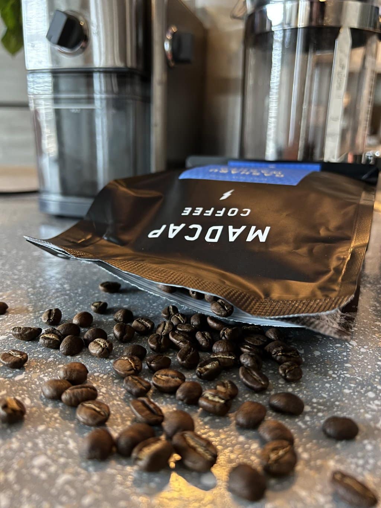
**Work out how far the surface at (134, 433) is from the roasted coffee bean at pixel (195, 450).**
1.6 centimeters or so.

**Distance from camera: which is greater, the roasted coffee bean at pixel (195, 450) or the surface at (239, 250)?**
My answer is the surface at (239, 250).

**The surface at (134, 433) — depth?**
I'd say 15.5 centimeters.

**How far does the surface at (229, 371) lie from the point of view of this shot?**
Somewhere near 18.4 centimeters.

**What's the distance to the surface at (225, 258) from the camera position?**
The surface at (225, 258) sits about 21.0 centimeters away.

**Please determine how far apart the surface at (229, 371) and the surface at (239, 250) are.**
My estimate is 4.7 centimeters.

